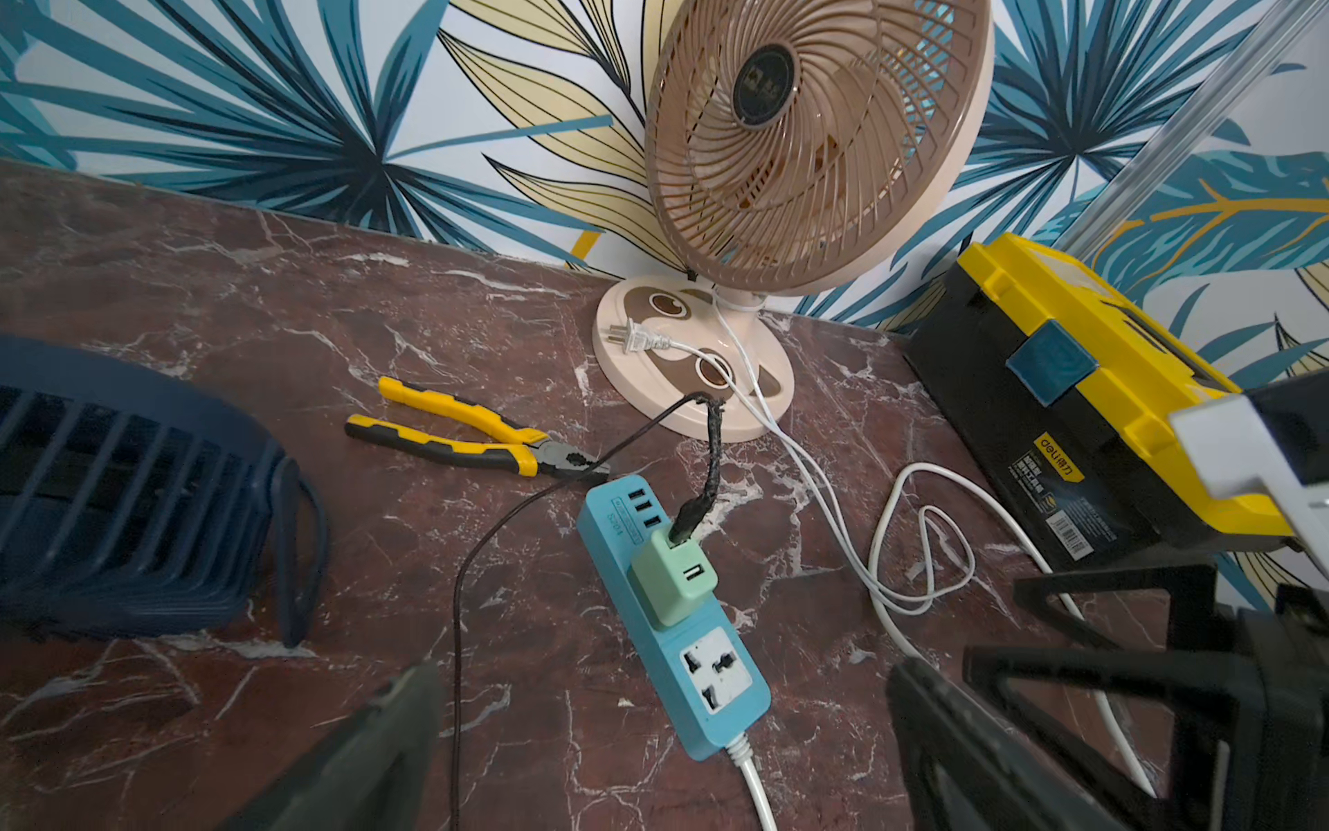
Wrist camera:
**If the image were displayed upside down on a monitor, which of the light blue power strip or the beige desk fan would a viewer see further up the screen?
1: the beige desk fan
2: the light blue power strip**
2

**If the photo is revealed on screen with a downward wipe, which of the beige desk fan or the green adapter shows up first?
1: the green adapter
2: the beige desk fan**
2

